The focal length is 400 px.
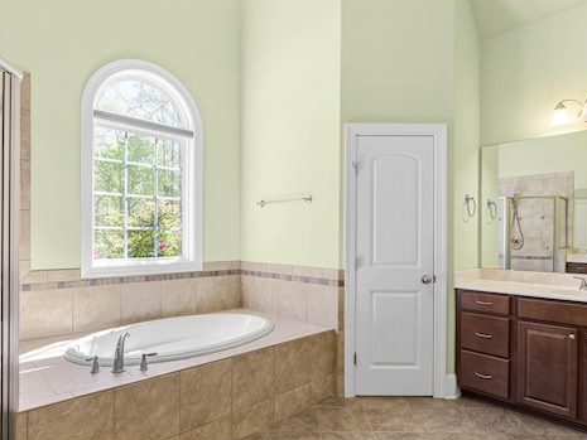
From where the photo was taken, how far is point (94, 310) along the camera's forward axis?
9.24 feet

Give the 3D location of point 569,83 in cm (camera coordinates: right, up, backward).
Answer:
(201, 99, -305)

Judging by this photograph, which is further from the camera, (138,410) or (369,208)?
(369,208)

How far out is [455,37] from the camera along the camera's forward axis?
304cm

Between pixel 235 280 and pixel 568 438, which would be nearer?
pixel 568 438

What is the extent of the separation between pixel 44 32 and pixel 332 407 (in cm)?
319

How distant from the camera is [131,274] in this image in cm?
303

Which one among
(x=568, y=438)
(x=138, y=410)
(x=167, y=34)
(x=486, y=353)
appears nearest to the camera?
(x=138, y=410)

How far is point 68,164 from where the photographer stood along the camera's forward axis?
2.75 metres

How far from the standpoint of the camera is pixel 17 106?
58.3 inches

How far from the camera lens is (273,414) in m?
2.49

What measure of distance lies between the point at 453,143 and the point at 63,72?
2777mm

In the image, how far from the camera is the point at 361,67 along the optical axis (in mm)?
3033

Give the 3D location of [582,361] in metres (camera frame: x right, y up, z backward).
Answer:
(1.70, -0.84, -2.40)

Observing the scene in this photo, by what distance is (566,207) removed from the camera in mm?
2985

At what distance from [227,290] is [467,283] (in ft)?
6.56

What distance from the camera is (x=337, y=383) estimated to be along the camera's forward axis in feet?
9.62

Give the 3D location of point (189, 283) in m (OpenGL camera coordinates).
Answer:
(-0.88, -0.54, -3.37)

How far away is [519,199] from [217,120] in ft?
8.49

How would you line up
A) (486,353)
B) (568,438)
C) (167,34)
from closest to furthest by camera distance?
(568,438) → (486,353) → (167,34)

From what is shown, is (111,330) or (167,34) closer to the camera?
(111,330)

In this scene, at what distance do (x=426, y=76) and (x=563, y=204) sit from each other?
1.37m

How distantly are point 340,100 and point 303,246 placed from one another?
3.72 feet
